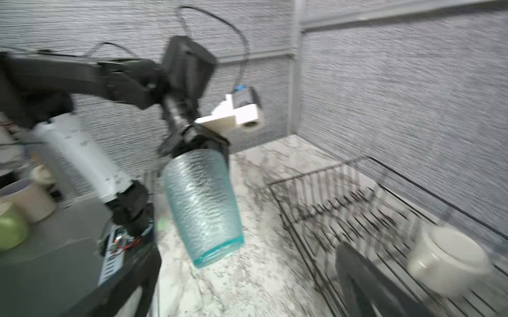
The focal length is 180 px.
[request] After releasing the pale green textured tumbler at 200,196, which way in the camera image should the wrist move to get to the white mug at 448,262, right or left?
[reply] Right
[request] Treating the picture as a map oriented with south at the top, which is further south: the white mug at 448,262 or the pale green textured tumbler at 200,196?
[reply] The pale green textured tumbler
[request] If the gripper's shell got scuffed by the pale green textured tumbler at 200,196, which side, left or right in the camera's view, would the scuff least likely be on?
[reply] Right
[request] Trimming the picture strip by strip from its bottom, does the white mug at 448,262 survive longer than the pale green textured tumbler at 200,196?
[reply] No
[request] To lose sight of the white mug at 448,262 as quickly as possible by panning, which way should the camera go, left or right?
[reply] Left
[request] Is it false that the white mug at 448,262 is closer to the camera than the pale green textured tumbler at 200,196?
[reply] Yes
